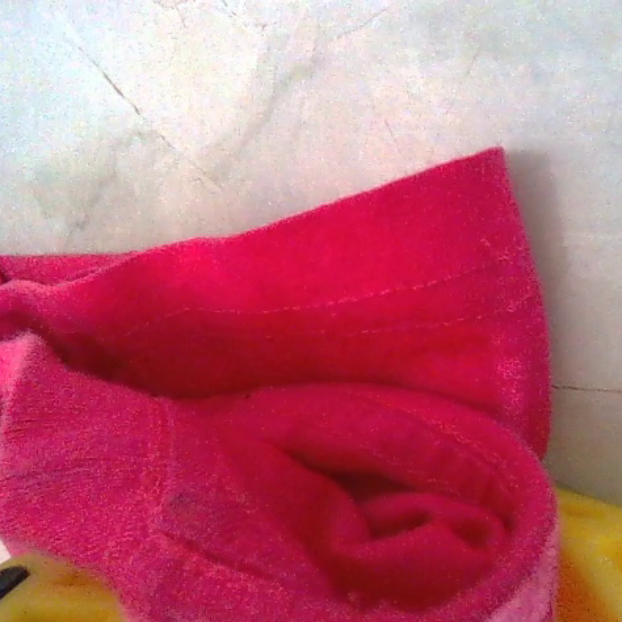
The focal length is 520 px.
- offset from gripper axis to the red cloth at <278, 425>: Left by 0.02 m; up by 0.02 m.
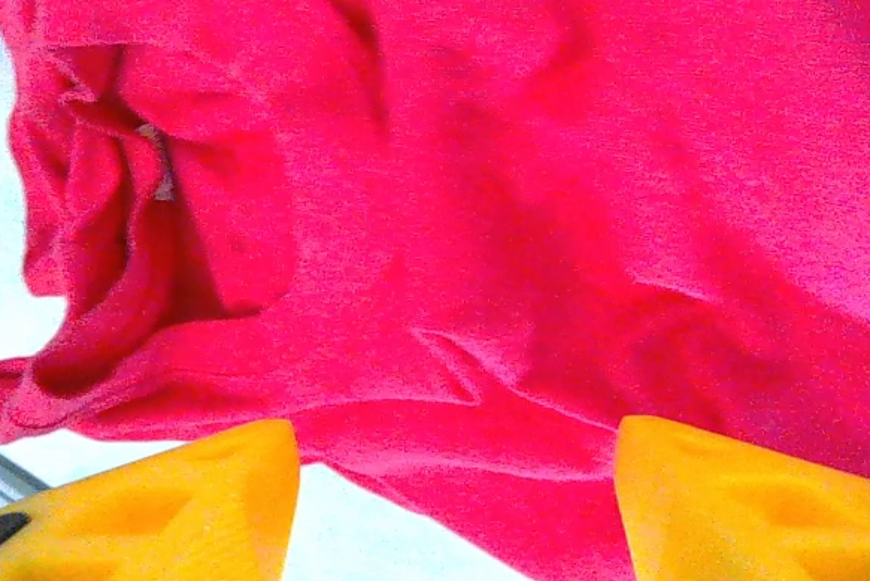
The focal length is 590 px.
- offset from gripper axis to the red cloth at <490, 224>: Right by 0.01 m; up by 0.01 m.
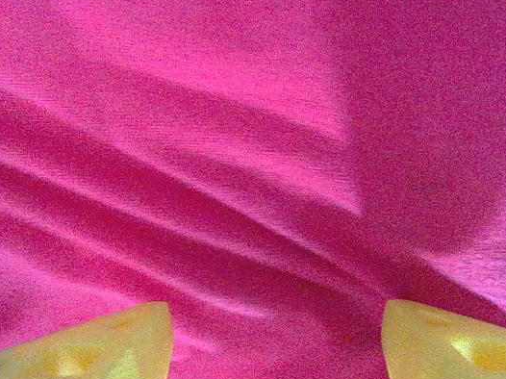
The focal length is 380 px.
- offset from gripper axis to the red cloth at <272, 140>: Left by 0.00 m; up by 0.04 m.
